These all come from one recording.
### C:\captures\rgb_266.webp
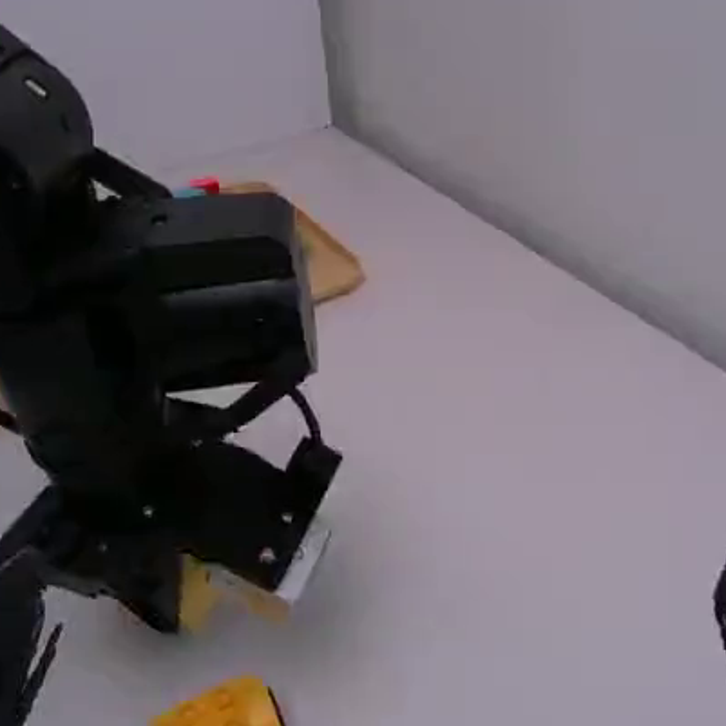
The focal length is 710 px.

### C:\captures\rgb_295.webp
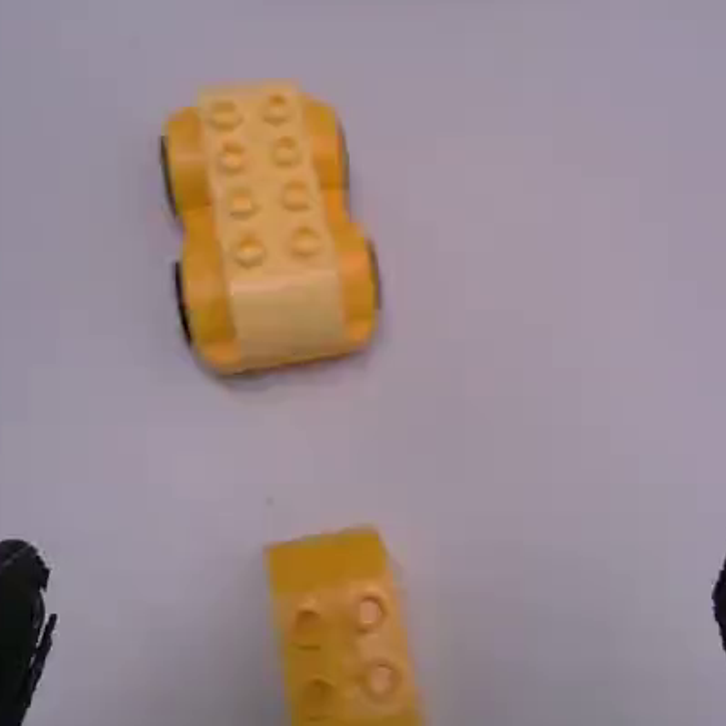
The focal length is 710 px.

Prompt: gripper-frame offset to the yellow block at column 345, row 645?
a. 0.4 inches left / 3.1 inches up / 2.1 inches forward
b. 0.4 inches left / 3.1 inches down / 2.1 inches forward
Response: b

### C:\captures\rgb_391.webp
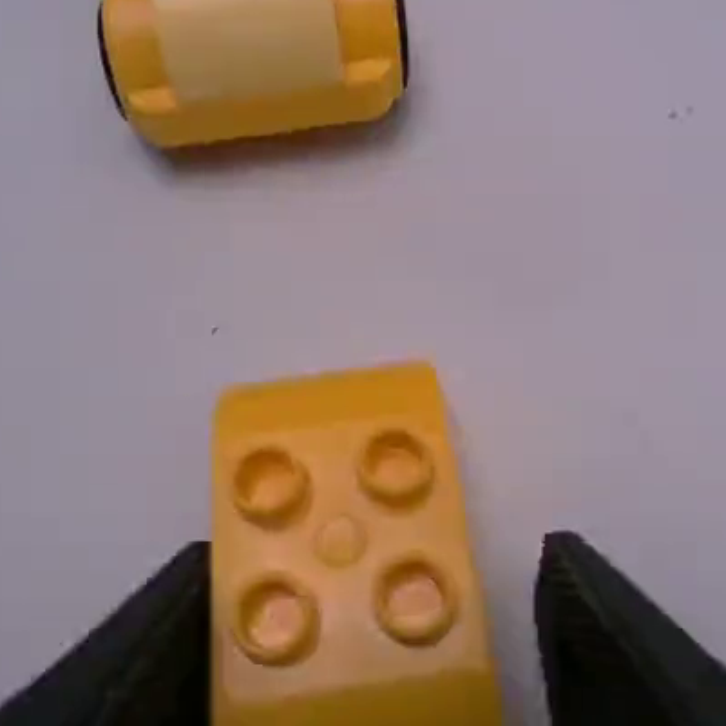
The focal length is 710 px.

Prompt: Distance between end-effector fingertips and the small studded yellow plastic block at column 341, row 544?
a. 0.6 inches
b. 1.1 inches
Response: a

